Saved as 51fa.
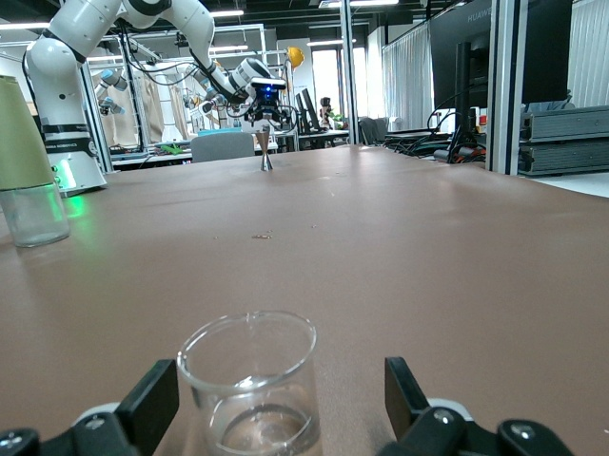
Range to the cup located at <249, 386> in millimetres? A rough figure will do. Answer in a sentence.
I'd say 192 millimeters.
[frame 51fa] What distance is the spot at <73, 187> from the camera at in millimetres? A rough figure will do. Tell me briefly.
Estimated at 1008 millimeters.
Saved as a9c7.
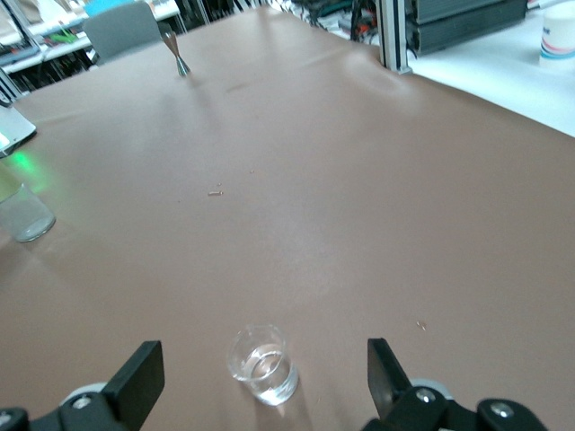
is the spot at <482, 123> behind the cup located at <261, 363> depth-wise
yes
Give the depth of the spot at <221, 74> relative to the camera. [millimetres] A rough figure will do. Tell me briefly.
Around 1017 millimeters.
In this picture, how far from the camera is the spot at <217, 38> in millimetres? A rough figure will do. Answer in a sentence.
The spot at <217, 38> sits about 1357 millimeters away.
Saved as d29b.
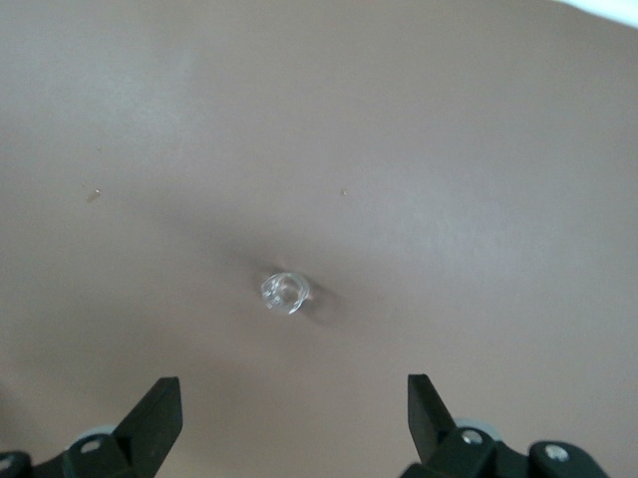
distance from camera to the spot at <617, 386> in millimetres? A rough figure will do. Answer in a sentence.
The spot at <617, 386> sits about 469 millimeters away.
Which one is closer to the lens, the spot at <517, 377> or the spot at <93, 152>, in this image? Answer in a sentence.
That's the spot at <517, 377>.
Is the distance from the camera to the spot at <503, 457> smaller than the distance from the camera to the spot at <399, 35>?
yes
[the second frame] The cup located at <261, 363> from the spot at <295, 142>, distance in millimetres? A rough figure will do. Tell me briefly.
401 millimeters
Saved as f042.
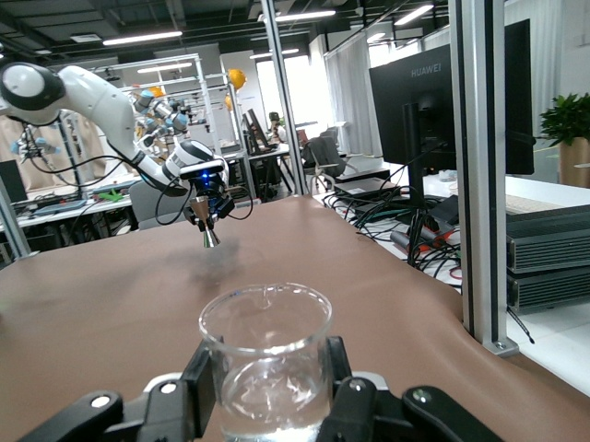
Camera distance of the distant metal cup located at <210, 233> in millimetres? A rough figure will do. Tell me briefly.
929 millimeters or so.
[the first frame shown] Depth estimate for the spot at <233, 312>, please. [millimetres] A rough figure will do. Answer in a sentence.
The spot at <233, 312> sits about 285 millimeters away.
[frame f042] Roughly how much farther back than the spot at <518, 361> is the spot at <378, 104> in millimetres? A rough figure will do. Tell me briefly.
734 millimeters, approximately.
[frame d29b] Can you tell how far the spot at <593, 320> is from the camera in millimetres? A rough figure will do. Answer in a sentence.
I'd say 472 millimeters.
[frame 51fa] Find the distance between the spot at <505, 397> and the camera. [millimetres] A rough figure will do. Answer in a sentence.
It's 175 millimeters away.
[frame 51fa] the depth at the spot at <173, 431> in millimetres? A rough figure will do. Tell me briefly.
175 millimeters.
